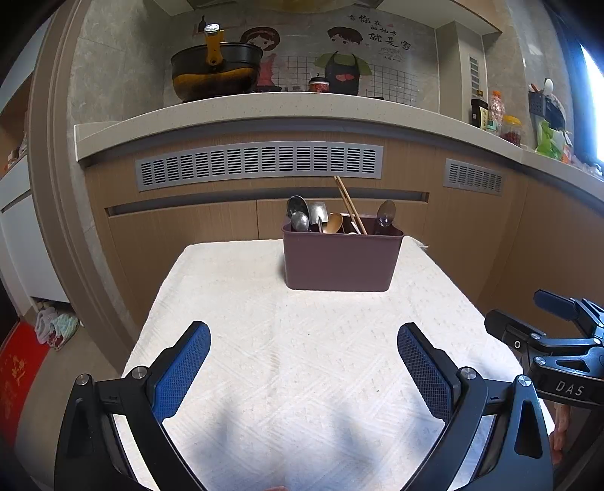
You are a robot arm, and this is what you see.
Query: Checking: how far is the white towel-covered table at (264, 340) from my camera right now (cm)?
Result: Maybe 28.3 cm.
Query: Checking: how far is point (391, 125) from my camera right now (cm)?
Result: Maybe 43.4 cm.
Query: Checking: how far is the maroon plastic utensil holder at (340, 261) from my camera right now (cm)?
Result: Maybe 34.7 cm.
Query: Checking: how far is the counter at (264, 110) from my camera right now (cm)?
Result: Maybe 38.7 cm.
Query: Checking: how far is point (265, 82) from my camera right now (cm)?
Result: Maybe 79.6 cm.
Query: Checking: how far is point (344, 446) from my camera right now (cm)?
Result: Maybe 16.1 cm.
